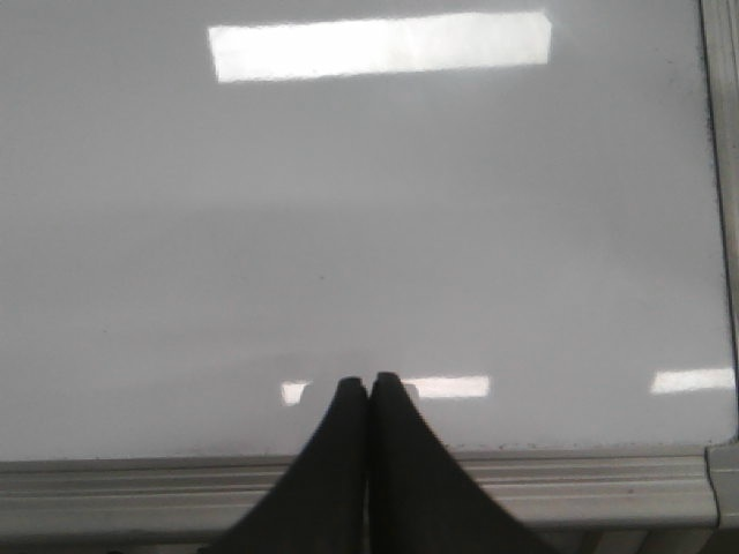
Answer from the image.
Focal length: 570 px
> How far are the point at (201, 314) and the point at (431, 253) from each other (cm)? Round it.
8 cm
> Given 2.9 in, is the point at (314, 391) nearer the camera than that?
No
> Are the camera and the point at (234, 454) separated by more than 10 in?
No
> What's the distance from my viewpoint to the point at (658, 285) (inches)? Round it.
8 in
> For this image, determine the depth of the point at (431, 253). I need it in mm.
199 mm
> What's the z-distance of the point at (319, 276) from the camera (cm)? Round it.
19 cm
